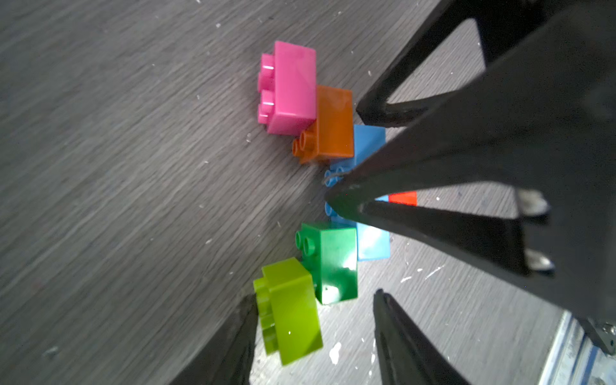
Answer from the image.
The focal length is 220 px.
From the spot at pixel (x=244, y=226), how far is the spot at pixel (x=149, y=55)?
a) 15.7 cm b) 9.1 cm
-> b
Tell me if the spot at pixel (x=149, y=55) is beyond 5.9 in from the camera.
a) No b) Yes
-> a
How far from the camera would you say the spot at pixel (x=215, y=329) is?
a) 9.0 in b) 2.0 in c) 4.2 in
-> c
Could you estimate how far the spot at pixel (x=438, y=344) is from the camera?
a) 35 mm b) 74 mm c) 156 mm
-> c
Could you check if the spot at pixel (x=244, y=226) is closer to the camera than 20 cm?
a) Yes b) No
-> a
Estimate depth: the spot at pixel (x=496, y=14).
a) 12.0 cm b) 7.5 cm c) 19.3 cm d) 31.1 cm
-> b
